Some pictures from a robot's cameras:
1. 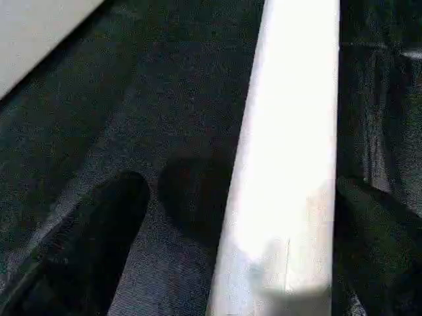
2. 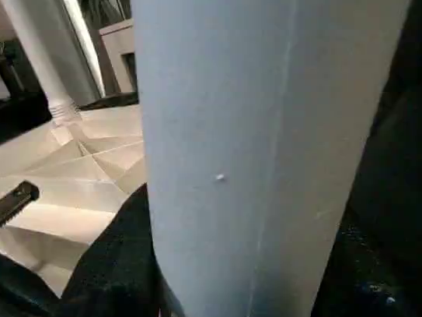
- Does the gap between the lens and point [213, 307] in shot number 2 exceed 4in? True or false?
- False
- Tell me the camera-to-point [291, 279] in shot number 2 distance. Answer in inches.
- The depth is 2.5in.
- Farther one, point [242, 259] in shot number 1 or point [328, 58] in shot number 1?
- The more distant is point [328, 58] in shot number 1.
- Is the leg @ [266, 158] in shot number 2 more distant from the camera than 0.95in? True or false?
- True
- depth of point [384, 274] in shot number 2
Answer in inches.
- Its depth is about 2.5in.
